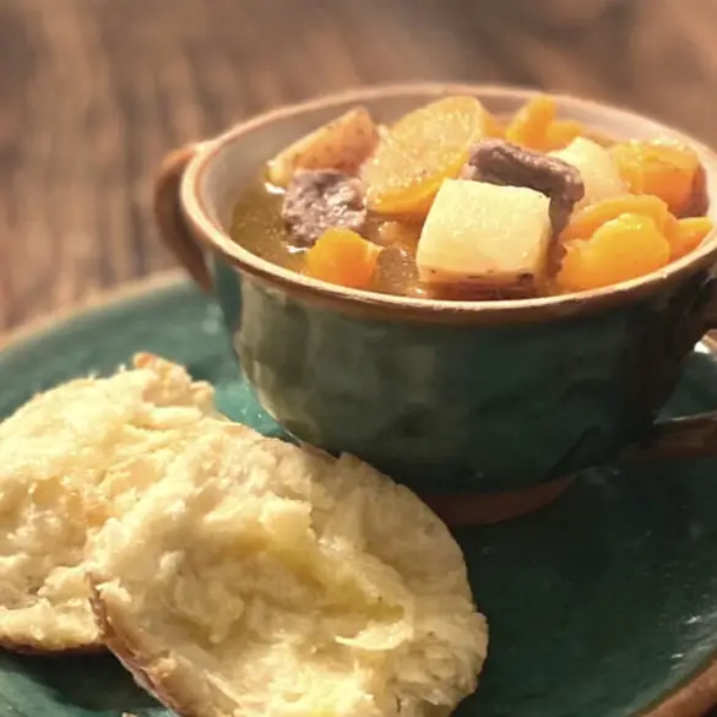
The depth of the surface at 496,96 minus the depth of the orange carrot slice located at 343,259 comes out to 2.8 inches.
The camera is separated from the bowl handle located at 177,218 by 17.6 inches.
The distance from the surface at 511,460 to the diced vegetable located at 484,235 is 2.0 inches.
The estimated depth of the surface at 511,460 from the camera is 15.1 inches.
